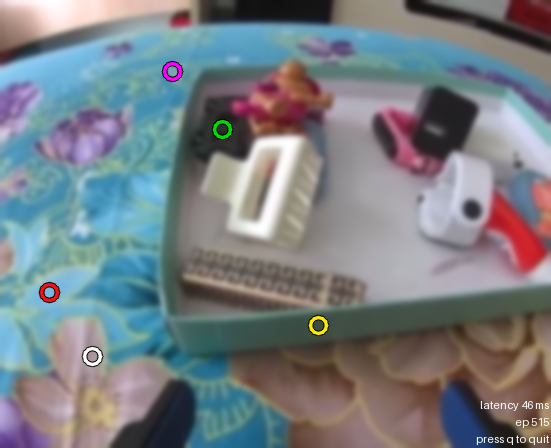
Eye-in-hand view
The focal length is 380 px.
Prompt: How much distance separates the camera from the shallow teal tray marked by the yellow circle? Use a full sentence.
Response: Measured from the camera, the shallow teal tray marked by the yellow circle is 14.2 cm away.

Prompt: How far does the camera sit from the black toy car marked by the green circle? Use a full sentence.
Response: The distance between the lens and the black toy car marked by the green circle is 23.2 cm.

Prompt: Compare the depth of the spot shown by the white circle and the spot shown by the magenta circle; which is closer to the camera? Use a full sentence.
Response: Between the spot shown by the white circle and the spot shown by the magenta circle, the one that comes first in depth is the spot shown by the white circle.

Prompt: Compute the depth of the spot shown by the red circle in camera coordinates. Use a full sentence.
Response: From the lens, the spot shown by the red circle is about 17.3 cm away.

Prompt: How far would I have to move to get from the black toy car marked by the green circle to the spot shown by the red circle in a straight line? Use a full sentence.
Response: The vector from the black toy car marked by the green circle to the spot shown by the red circle has a length of 13.9 cm.

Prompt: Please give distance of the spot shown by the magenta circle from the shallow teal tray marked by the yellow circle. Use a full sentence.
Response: Measured point to point, the spot shown by the magenta circle and the shallow teal tray marked by the yellow circle are 31.5 cm apart.

